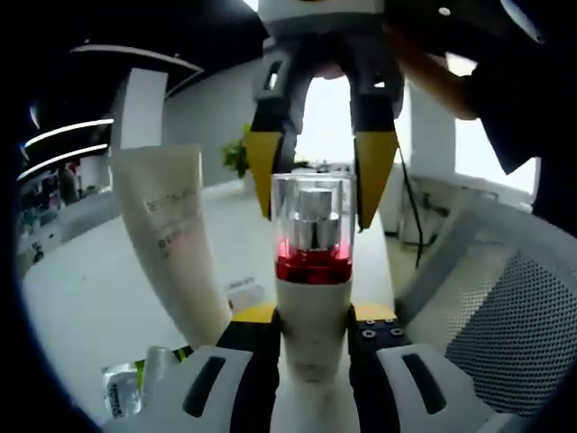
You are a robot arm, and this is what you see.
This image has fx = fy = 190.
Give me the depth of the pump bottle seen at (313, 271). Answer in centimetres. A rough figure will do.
~9 centimetres
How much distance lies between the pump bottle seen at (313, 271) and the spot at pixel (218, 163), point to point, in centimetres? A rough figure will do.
~276 centimetres
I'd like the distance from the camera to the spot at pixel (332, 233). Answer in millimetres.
~83 millimetres
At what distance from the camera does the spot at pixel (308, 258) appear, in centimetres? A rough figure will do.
~9 centimetres
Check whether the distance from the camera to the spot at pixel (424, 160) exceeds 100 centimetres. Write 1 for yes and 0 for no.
1
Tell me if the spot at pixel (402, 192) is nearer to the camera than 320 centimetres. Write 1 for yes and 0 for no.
1
